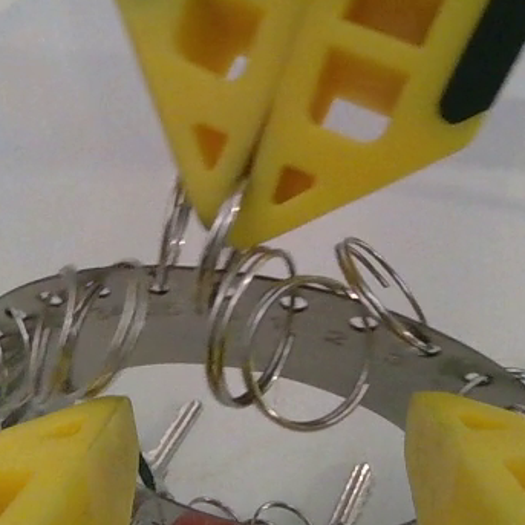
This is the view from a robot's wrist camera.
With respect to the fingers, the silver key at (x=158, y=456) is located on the left.
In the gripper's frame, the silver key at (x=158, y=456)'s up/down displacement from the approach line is 4.4 inches down.
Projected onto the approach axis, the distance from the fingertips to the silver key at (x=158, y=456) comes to 3.5 inches.
